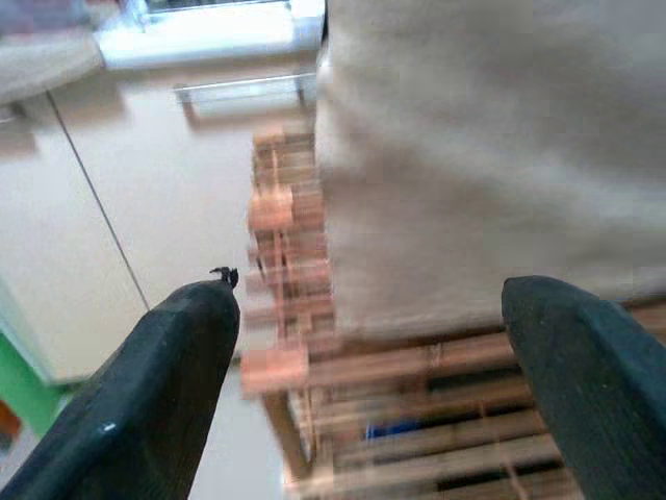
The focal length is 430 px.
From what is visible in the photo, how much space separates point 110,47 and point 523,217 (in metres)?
0.599

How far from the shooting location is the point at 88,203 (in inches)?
29.22

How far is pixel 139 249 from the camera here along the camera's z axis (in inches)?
31.65

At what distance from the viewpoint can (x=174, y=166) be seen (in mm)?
711

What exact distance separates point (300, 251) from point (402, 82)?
10.01 inches

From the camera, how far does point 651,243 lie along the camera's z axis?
0.829ft

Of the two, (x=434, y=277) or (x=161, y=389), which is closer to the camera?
(x=161, y=389)

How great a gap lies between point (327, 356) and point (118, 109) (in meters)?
0.560

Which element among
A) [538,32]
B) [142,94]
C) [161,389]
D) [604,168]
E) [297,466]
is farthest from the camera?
[142,94]

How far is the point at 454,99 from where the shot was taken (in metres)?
0.193

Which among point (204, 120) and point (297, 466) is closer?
point (297, 466)

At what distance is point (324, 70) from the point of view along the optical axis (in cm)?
18.6

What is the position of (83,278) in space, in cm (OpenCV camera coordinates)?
(-49.8, 5.8, 83.2)

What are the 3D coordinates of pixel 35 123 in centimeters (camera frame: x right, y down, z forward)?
(-46.2, -19.3, 64.9)

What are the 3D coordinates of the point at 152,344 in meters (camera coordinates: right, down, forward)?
(-0.029, 0.015, 0.067)

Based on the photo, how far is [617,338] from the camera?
2.61 inches

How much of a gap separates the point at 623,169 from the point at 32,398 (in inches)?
43.85

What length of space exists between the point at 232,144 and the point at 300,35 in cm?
19.8

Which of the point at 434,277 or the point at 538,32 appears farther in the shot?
the point at 434,277

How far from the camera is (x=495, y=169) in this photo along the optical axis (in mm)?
215

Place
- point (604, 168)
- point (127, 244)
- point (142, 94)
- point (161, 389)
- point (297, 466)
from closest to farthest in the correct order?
point (161, 389), point (604, 168), point (297, 466), point (142, 94), point (127, 244)

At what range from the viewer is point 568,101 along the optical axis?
0.645 feet

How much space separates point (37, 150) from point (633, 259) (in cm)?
80.0
